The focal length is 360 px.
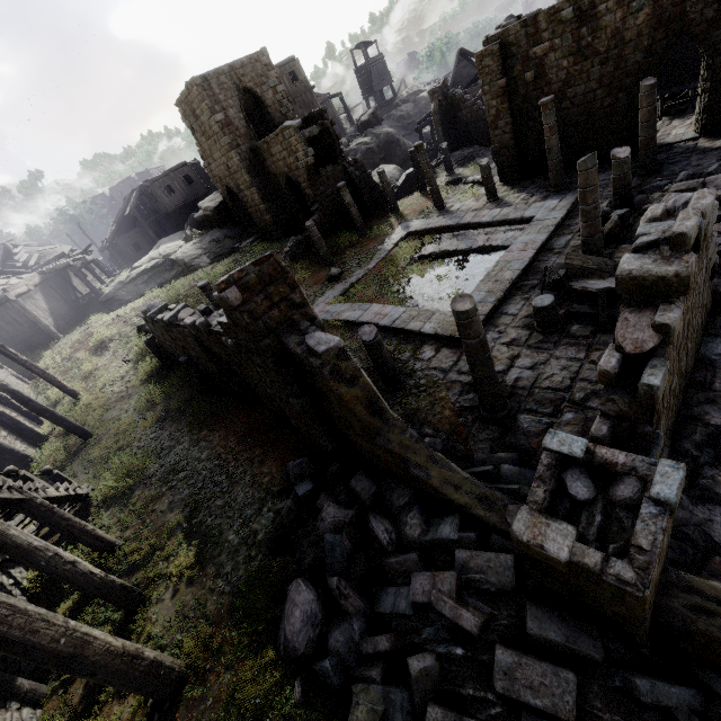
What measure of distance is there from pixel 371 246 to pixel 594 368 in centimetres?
1573

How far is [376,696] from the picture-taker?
17.3ft

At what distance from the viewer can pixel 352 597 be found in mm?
6195

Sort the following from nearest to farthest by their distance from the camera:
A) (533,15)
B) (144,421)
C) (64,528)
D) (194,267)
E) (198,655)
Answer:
1. (198,655)
2. (64,528)
3. (144,421)
4. (533,15)
5. (194,267)

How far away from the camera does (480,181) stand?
22734 mm

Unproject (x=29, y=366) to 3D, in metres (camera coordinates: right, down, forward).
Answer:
(-16.17, 0.30, 17.62)

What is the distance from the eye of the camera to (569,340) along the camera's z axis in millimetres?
9797

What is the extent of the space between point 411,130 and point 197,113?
35.1 meters

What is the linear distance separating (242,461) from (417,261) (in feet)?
42.9

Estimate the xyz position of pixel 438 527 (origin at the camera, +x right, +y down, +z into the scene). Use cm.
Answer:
(138, 294, 634)

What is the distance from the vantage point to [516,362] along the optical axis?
10078 millimetres

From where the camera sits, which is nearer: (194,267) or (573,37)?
(573,37)

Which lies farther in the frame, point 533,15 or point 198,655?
point 533,15

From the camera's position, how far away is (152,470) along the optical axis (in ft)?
40.2

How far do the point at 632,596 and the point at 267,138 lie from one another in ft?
86.9

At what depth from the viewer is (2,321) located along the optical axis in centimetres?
2350

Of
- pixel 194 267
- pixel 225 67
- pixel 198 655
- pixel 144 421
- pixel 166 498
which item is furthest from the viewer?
pixel 194 267

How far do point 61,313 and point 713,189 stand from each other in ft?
114

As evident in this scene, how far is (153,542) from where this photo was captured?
9.51 metres

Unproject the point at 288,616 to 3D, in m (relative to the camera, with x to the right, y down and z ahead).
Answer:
(-1.28, 4.60, 6.47)

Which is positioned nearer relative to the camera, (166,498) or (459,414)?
(459,414)

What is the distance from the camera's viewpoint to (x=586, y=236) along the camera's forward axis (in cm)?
1133

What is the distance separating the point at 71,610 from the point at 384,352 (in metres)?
10.1
